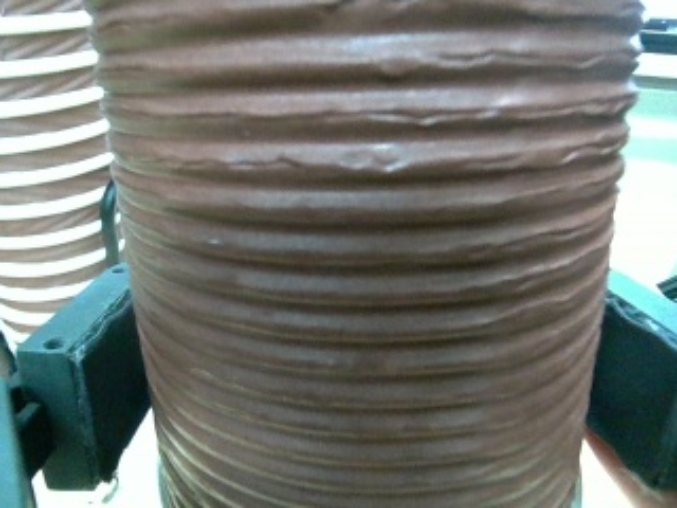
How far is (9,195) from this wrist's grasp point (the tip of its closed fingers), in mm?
153

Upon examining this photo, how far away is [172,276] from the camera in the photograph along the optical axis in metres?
0.055

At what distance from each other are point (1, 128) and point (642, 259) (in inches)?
79.96

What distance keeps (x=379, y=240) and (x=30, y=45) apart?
17.5 centimetres

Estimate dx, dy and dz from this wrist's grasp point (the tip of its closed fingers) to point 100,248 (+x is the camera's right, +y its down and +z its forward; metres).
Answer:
(-0.112, -0.009, 0.093)

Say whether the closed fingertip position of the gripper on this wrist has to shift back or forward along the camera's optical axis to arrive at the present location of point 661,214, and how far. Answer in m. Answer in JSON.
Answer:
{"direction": "forward", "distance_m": 1.570}

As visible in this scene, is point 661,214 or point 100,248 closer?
point 100,248

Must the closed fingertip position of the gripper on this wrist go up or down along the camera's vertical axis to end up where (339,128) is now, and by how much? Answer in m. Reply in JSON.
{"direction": "up", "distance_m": 0.019}

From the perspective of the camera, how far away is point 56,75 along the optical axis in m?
0.168

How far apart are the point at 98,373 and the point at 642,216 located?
208.0cm

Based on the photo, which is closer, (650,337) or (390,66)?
(390,66)

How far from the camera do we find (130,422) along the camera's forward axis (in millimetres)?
77

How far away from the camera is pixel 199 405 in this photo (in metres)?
0.059

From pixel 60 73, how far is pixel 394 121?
0.176 metres

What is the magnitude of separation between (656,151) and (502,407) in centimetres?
172.2

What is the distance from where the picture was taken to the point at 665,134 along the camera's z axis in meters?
1.422

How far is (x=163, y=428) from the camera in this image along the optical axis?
0.221 feet

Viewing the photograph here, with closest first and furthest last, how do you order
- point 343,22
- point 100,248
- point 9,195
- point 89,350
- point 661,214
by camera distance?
point 343,22, point 89,350, point 9,195, point 100,248, point 661,214

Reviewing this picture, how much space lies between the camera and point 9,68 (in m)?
0.156

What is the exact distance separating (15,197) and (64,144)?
29 millimetres

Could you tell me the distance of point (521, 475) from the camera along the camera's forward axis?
6.2 cm

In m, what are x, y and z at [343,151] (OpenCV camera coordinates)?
(0.000, -0.010, 0.045)

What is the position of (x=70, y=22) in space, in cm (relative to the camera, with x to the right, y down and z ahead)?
(-10.0, -8.7, 16.6)

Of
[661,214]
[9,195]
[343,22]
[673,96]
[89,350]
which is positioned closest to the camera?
[343,22]

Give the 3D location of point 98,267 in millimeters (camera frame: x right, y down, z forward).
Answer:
(-112, 6, 208)

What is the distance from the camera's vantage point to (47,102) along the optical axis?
6.60 inches

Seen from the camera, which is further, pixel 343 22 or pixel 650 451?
pixel 650 451
